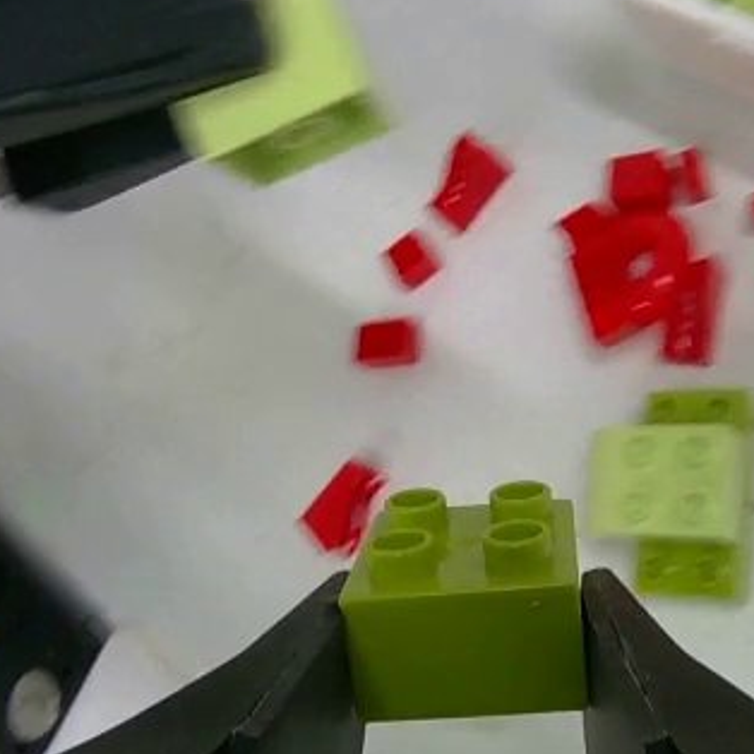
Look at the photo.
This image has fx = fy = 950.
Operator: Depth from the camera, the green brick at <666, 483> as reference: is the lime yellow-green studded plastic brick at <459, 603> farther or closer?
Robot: Closer
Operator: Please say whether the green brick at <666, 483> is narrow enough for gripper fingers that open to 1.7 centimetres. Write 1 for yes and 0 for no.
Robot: 0
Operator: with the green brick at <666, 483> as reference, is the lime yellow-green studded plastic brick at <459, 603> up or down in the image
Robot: Down
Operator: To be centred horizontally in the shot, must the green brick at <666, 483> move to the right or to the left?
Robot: Left
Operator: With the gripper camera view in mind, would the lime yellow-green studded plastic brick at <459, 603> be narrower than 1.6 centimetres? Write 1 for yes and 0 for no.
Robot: 0
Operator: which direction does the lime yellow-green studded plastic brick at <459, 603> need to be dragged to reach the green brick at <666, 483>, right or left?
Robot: Right
